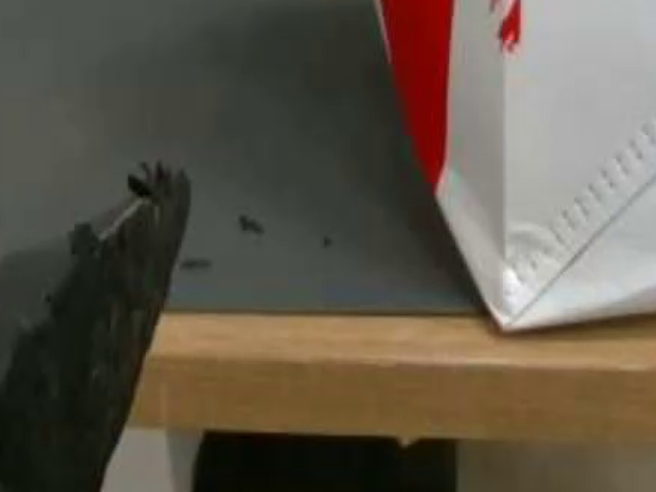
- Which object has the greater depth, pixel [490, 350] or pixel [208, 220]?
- Pixel [208, 220].
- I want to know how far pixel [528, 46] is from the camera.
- Around 8.3 inches.
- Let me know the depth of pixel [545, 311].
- Around 9.3 inches.
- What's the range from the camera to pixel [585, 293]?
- Around 9.2 inches.
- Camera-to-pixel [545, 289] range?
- Around 9.2 inches.
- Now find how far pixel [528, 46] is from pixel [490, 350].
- Around 3.1 inches.
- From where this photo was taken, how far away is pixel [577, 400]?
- Around 9.2 inches.
